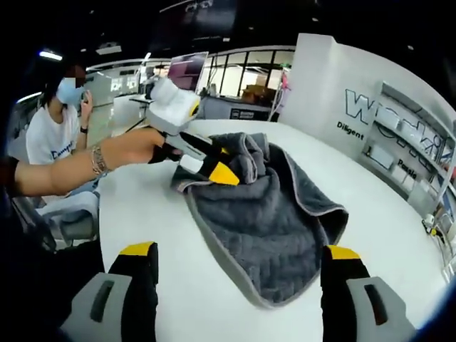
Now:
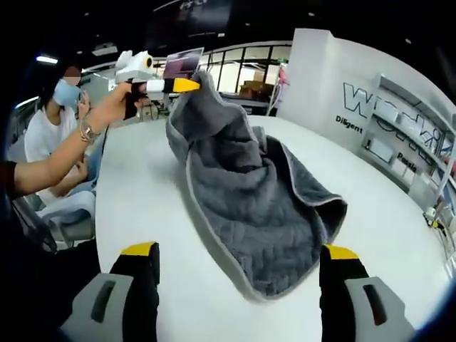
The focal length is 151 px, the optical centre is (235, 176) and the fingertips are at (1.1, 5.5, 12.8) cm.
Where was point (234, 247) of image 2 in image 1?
[243, 258]
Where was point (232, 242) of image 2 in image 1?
[241, 254]
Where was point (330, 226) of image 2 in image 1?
[332, 235]
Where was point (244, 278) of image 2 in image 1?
[251, 287]
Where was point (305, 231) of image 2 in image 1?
[308, 239]
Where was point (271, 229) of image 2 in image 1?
[277, 238]
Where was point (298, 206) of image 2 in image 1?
[302, 216]
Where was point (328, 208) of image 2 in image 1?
[329, 217]
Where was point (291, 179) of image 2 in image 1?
[294, 189]
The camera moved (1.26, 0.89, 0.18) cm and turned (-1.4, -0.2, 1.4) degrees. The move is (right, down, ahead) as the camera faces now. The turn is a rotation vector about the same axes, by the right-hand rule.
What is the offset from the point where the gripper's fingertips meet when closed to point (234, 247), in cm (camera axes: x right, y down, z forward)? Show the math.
Same point in image 1: (243, 258)
Lens distortion: too large to triangulate
Depth ≈ 17.2 cm
Right of the camera ≈ -0.1 cm
Down from the camera ≈ 8.7 cm
Offset = (right, down, depth) − fingertips = (-0.1, 8.7, 17.2) − (1.1, 5.5, 12.8) = (-1.2, 3.2, 4.4) cm
Would closing now pinch that exact spot? no
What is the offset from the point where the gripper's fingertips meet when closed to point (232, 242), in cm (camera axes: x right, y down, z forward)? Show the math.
Same point in image 1: (241, 254)
Lens distortion: small
With the camera's turn undone = (241, 254) rotated by (1.4, 0.2, -1.4) degrees = (243, 249)
Shift in x = 243 − 232 = 11 px
Pixels from centre = 243 − 235 = 8 px
Depth = (focal length × move right − pixels from centre × move ahead) / shift = (151 × 1.26 − 8 × 0.18) / 11 = (190.26 − 1.44) / 11 = 188.82 / 11 = 17.2 cm
Right of the camera ≈ -0.4 cm
Down from the camera ≈ 8.0 cm
Offset = (right, down, depth) − fingertips = (-0.4, 8.0, 17.2) − (1.1, 5.5, 12.8) = (-1.5, 2.5, 4.4) cm
Would closing now pinch that exact spot? no
